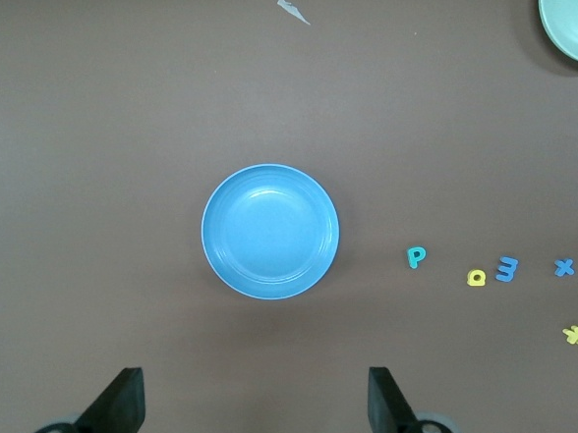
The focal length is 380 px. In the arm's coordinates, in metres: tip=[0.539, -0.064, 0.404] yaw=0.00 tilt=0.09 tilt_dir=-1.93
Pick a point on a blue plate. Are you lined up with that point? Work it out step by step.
Blue plate: pixel (271, 230)
Where the gripper would land: (283, 227)
Error right in the picture ≈ -0.017 m
Error up in the picture ≈ -0.004 m
Picture right, in the arm's axes = (cos(yaw), sin(yaw)) = (cos(0.00), sin(0.00)) = (1.000, 0.000)
Picture up, in the arm's axes = (-sin(yaw), cos(yaw)) = (0.000, 1.000)
Move = error right × picture right + error up × picture up = -0.017 × (1.000, 0.000) + (-0.004) × (0.000, 1.000) = (-0.017, -0.004) m
Target = tip + move = (0.539, -0.064) + (-0.017, -0.004) = (0.522, -0.068) m
Distance to move = √((-0.017)² + (-0.004)²) = 0.017 m
Lined up (within 0.02 m)? 0.017 < 0.02, so yes
